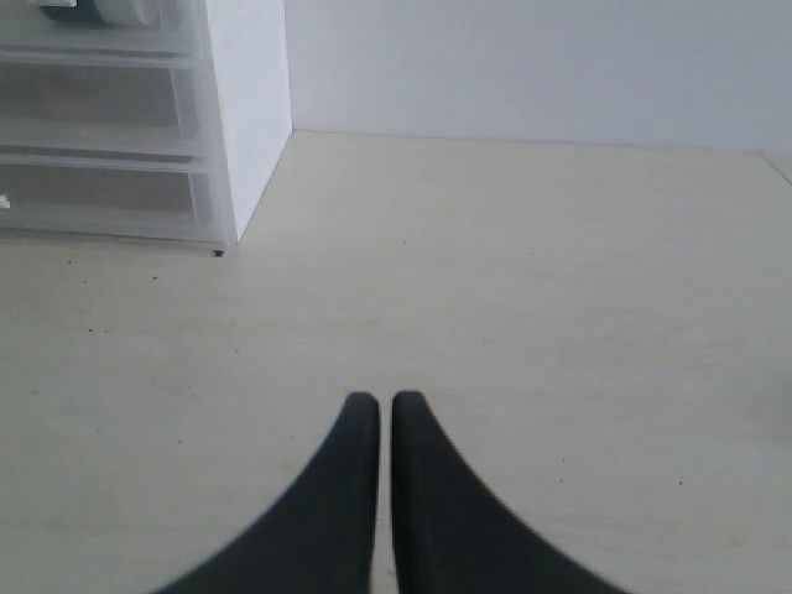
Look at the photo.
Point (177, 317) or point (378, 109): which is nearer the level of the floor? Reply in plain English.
Of point (177, 317) and point (378, 109), point (177, 317) is lower.
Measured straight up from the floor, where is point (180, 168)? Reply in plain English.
Point (180, 168) is 0.07 m above the floor.
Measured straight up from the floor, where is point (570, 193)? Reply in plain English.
Measured up from the floor, point (570, 193) is at 0.00 m.
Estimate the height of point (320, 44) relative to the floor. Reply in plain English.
Relative to the floor, the height of point (320, 44) is 0.09 m.
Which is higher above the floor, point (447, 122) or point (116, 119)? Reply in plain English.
The one that's higher is point (116, 119).
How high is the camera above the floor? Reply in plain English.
The camera is 0.27 m above the floor.
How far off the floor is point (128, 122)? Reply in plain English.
Measured up from the floor, point (128, 122) is at 0.10 m.
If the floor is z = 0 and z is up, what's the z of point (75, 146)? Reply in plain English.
Relative to the floor, the height of point (75, 146) is 0.08 m.
